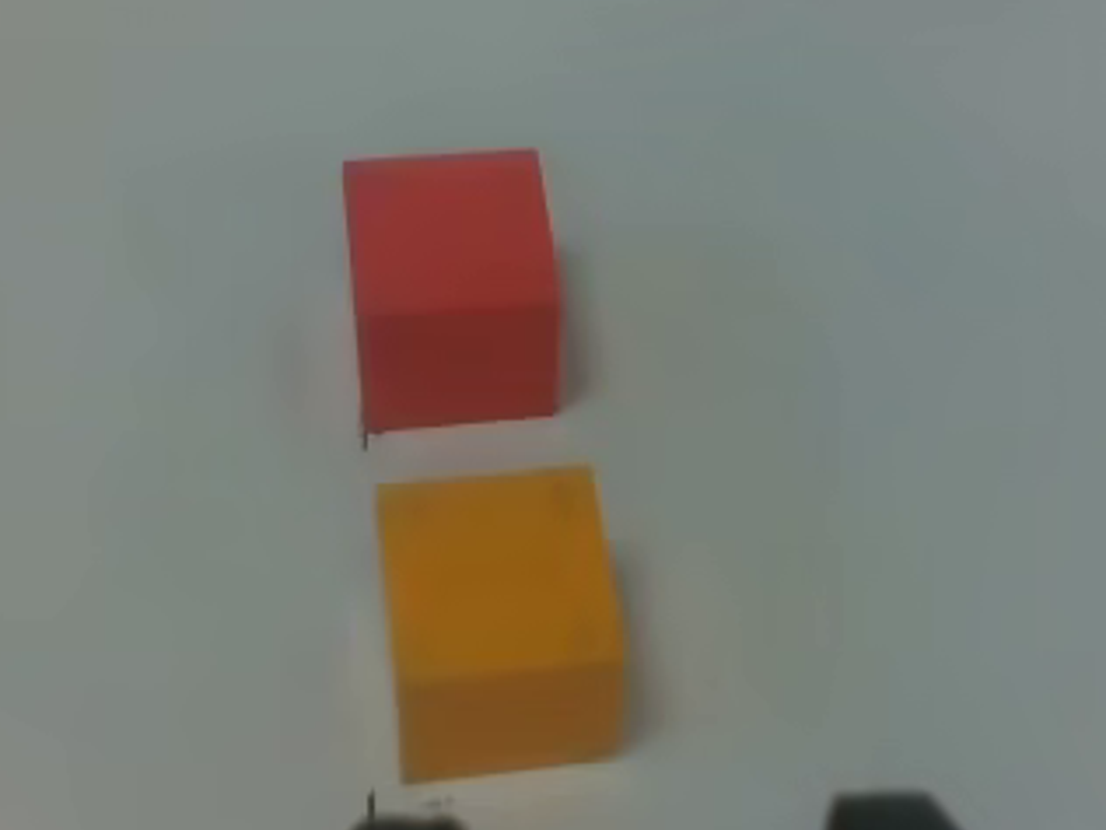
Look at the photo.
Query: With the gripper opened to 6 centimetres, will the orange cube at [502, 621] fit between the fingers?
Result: Yep
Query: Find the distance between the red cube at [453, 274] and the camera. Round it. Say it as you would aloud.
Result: Forty centimetres
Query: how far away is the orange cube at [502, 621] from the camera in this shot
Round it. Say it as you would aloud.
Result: Thirty-six centimetres
